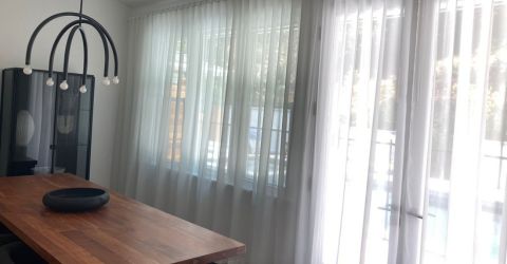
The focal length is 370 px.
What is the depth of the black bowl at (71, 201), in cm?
198.3
